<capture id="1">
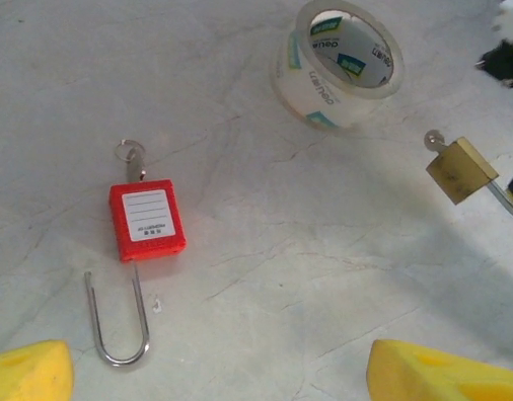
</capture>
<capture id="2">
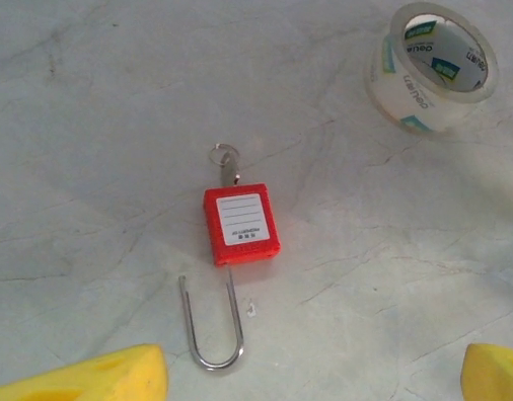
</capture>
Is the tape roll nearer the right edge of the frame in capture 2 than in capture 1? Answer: yes
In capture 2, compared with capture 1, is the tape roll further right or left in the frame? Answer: right
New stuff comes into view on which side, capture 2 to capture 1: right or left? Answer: right
